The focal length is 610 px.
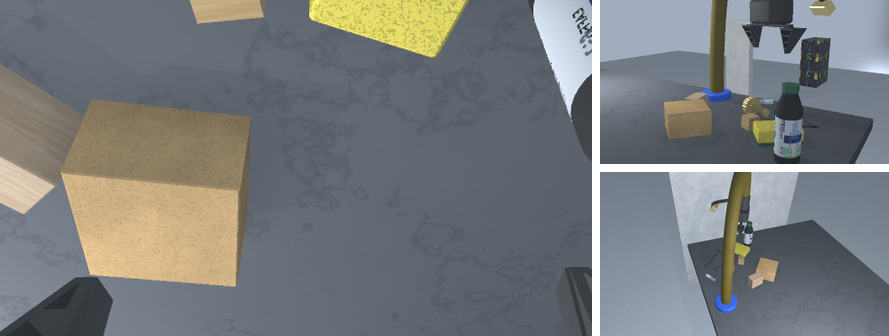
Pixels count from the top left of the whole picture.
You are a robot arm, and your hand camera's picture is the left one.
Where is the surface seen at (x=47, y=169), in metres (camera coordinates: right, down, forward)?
(-0.124, 0.001, 0.318)

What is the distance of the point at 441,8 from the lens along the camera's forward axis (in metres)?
0.254

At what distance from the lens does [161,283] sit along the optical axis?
0.474 m

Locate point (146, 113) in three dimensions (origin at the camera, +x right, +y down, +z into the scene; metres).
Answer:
(-0.080, -0.029, 0.339)

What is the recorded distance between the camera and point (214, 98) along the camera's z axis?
1.109 ft

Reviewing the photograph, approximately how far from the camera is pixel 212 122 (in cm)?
33.9

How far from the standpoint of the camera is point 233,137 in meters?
0.332

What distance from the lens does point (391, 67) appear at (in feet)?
1.034

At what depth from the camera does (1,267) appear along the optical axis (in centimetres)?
46.8

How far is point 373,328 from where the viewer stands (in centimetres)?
51.0

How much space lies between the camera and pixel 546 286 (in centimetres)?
45.2
